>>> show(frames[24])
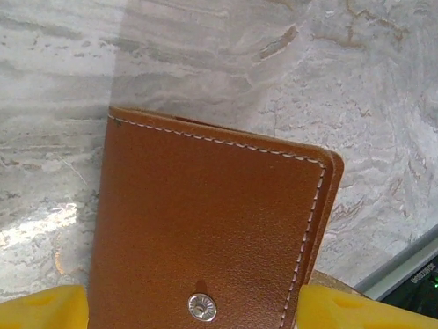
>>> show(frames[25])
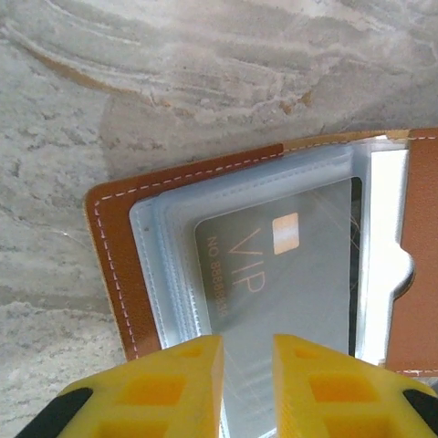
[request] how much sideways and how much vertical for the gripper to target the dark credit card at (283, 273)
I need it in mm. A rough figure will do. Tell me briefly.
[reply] Approximately 10 mm to the right and 12 mm up.
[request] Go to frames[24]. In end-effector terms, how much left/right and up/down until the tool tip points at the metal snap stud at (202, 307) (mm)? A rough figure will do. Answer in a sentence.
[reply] 3 mm to the right and 12 mm down should do it.
